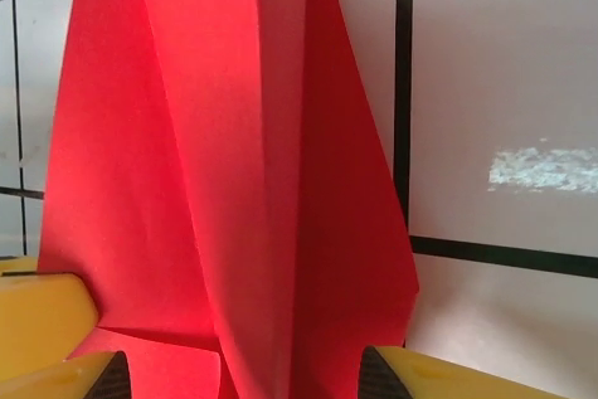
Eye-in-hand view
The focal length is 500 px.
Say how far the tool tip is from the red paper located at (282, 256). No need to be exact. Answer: around 3 centimetres
